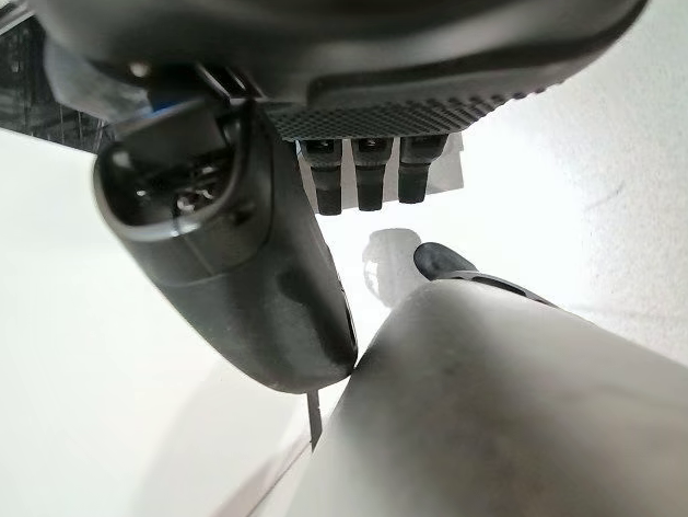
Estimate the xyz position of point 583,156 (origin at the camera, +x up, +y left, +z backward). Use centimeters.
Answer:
(17.4, -40.7, -56.9)

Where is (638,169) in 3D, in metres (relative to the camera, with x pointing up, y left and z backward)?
(0.145, -0.479, -0.541)

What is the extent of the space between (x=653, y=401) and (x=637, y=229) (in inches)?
24.66

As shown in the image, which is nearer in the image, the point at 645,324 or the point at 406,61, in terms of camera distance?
the point at 406,61

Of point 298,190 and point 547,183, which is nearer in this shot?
point 298,190

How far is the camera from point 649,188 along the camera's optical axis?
534 mm

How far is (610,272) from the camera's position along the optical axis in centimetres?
53.8

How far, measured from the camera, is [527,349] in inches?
3.11

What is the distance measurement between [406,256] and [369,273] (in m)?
0.08

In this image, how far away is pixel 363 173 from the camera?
16.6 centimetres

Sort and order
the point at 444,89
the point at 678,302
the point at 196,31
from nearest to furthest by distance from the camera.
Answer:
the point at 196,31 → the point at 444,89 → the point at 678,302

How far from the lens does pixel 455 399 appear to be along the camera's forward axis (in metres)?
0.06

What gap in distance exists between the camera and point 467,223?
1.992ft

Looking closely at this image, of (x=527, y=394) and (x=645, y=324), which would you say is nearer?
(x=527, y=394)

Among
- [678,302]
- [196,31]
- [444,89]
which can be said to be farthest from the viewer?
[678,302]

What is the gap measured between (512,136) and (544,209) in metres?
0.15

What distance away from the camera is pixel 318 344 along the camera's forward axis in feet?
0.24

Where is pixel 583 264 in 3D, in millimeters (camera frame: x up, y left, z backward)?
(-10, -398, -551)

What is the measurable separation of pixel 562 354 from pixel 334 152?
0.11 m

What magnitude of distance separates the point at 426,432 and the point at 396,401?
0.034 ft

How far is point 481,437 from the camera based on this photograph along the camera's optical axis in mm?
53

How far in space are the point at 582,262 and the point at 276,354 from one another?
2.077ft

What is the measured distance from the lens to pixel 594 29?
0.05 meters
